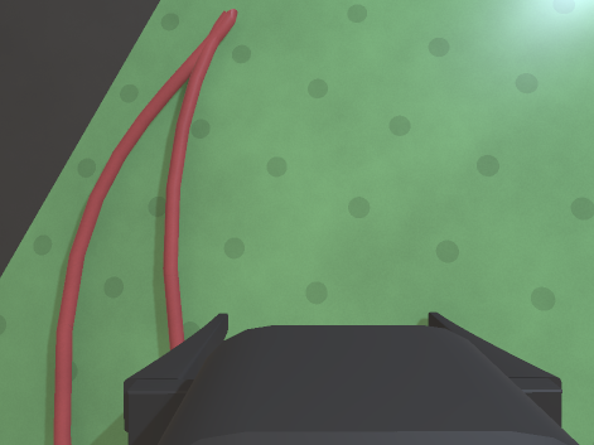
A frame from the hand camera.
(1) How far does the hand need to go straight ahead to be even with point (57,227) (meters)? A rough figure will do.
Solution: 0.02 m
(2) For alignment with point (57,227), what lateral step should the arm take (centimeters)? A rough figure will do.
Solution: 14 cm to the left
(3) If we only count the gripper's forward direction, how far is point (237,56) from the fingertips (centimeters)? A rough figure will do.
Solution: 3 cm
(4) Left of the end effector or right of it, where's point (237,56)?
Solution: Left
